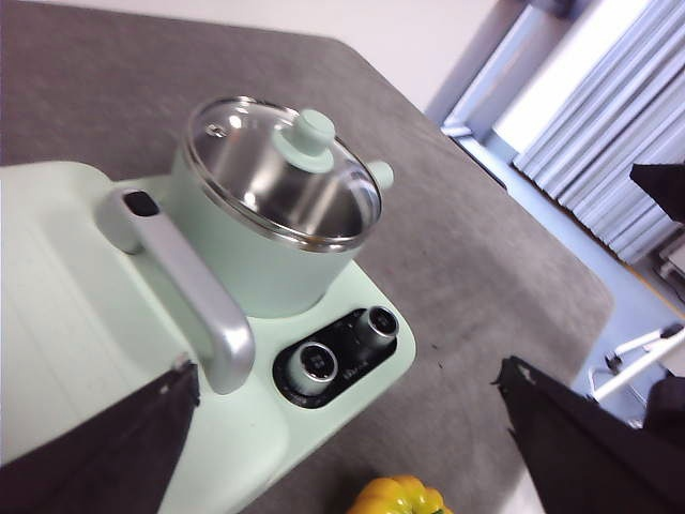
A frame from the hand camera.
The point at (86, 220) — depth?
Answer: The camera is 31.2 centimeters from the point at (86, 220).
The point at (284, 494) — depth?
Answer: The camera is 34.4 centimeters from the point at (284, 494).
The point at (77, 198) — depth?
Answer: The camera is 32.2 centimeters from the point at (77, 198).
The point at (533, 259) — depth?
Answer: The camera is 79.9 centimeters from the point at (533, 259).
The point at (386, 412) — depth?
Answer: The camera is 43.8 centimeters from the point at (386, 412).
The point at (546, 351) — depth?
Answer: The camera is 63.2 centimeters from the point at (546, 351).
